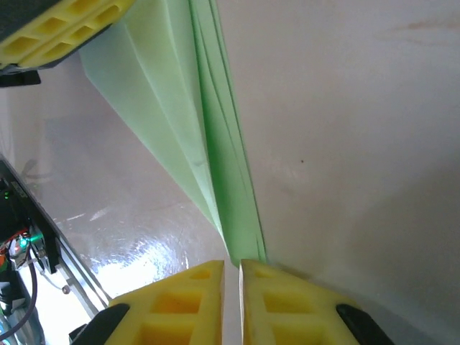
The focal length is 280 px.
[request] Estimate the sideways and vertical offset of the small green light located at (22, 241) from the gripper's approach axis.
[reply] left by 26.9 centimeters, down by 16.9 centimeters
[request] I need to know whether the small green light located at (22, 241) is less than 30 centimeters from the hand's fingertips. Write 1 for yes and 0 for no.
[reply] 0
